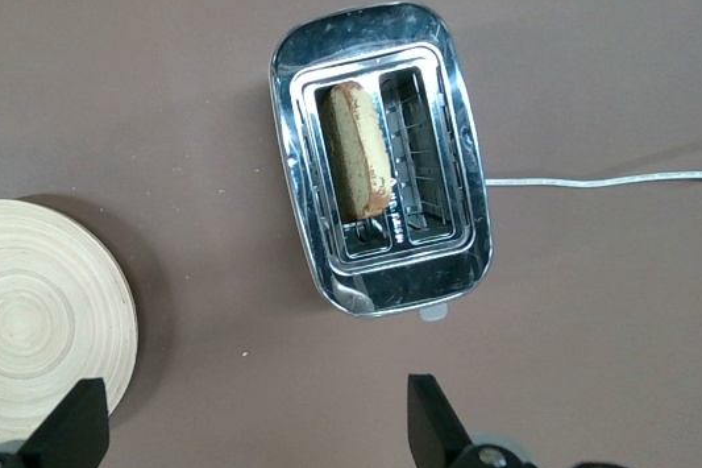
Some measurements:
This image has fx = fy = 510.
Operator: Fingertips: closer than 40 cm to the bread? True or false?
Robot: true
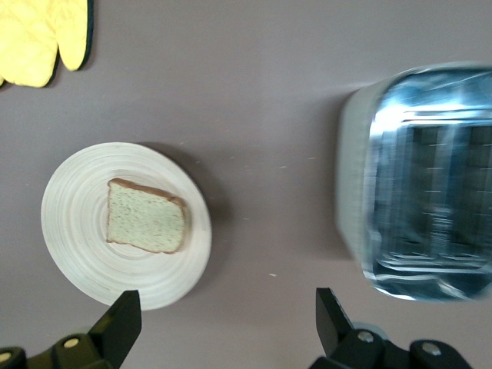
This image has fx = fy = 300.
Operator: Fingertips: closer than 10 cm to the toaster? True or false?
Robot: false
